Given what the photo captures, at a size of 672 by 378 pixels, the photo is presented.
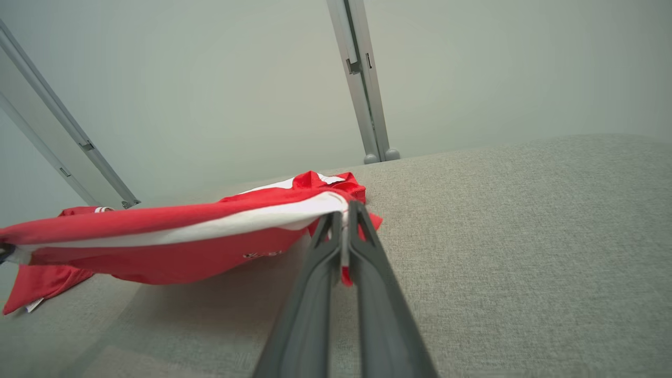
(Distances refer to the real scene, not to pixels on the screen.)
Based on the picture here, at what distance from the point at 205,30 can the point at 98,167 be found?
2.070 ft

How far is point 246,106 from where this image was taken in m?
0.685

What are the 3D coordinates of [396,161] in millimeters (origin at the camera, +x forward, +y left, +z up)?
(413, -97, 39)

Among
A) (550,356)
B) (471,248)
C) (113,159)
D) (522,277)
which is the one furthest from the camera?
(113,159)

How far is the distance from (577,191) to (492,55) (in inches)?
15.88

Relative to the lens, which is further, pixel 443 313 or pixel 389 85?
pixel 389 85

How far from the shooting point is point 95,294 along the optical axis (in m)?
0.321

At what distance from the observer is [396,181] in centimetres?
35.5

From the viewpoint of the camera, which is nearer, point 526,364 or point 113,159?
point 526,364

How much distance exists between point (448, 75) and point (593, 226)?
458mm

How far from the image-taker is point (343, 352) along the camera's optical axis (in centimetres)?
18.9

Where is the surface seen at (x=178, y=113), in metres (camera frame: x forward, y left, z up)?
(0.718, 0.441, 0.205)

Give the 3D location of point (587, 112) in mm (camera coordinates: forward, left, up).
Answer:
(562, -568, 167)

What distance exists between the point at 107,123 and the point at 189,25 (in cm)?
43.9

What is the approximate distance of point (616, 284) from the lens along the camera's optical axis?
0.579ft

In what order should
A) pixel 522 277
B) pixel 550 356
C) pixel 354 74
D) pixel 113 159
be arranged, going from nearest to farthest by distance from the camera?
1. pixel 550 356
2. pixel 522 277
3. pixel 354 74
4. pixel 113 159

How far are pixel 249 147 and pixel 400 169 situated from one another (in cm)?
51.4

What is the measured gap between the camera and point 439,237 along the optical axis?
25.2 centimetres

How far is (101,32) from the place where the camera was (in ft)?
2.028

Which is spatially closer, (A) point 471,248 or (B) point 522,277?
(B) point 522,277

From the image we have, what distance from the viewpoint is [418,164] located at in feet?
1.282

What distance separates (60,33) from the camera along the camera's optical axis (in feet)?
2.067

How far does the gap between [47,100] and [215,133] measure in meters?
0.520
